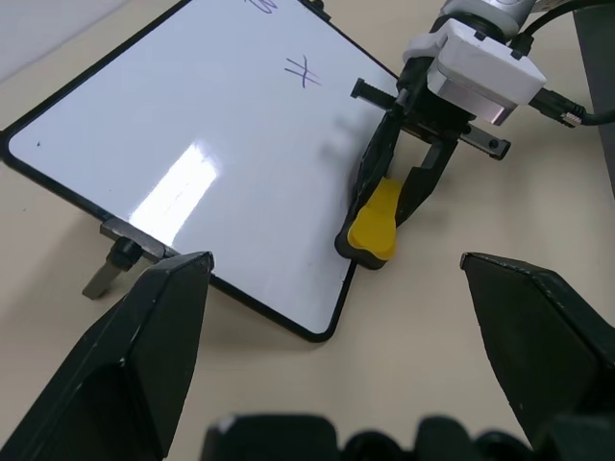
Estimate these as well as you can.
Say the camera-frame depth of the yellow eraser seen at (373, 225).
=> It's 24.6 centimeters away.
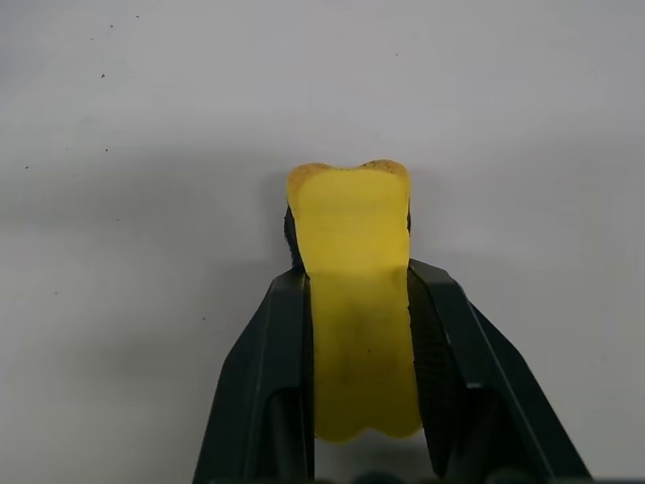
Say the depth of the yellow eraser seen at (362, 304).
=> It's 8.8 centimeters away.
